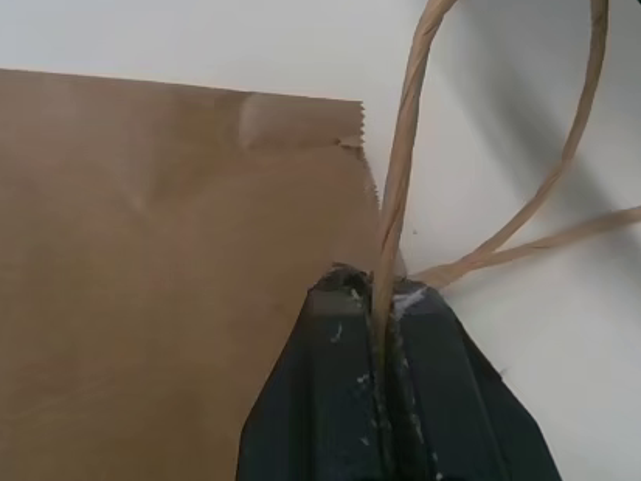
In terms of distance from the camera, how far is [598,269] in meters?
0.164

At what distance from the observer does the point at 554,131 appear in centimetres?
18.6

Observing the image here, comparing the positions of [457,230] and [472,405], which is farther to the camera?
[457,230]

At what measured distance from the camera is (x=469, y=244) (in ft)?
0.582

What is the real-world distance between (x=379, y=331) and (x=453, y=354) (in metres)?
0.010

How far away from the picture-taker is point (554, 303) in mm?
163

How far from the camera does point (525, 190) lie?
180 mm

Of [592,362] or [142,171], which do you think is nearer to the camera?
[142,171]

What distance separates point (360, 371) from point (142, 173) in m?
0.072

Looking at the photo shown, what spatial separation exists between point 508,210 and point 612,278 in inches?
1.34

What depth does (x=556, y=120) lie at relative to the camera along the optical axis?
0.188 meters

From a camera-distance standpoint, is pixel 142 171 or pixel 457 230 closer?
pixel 142 171

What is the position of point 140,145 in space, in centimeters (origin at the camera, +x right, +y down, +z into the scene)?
(-3.7, -2.0, 12.5)

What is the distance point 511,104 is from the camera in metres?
0.196

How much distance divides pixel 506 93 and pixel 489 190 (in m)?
0.036

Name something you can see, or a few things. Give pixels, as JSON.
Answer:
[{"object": "cord handle", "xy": [418, 65]}]

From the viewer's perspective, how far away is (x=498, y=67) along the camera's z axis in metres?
0.203

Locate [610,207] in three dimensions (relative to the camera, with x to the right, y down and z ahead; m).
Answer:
(0.081, -0.009, 0.170)
